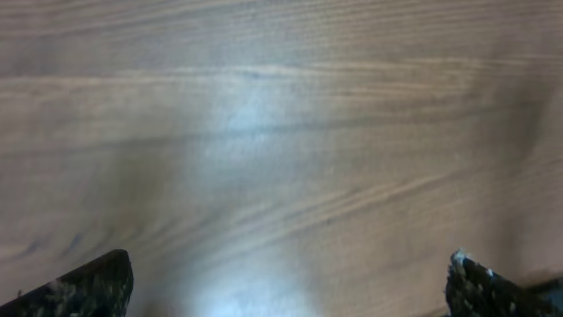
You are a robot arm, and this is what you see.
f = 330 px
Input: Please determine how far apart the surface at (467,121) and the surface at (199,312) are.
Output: 44.1 cm
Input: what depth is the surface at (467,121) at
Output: 46.2 cm
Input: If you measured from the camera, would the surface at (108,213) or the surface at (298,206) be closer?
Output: The surface at (108,213)
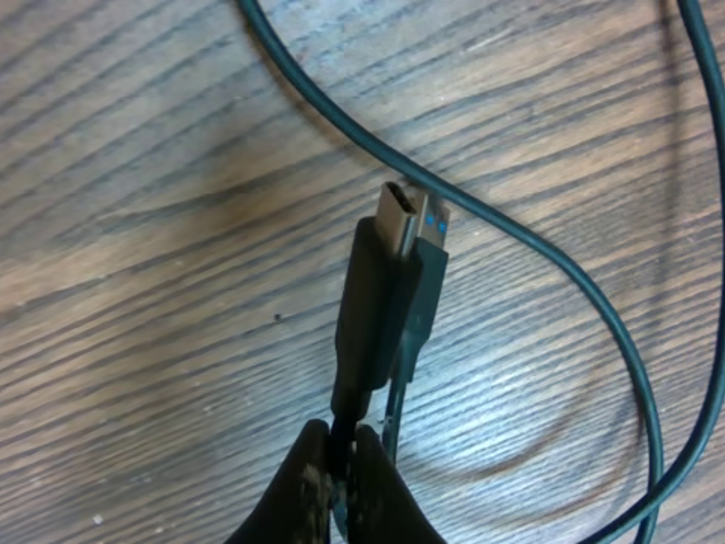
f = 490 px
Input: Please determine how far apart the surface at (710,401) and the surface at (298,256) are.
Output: 14.7 cm
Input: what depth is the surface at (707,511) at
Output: 18.5 cm
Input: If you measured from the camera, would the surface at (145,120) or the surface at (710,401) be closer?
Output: The surface at (145,120)
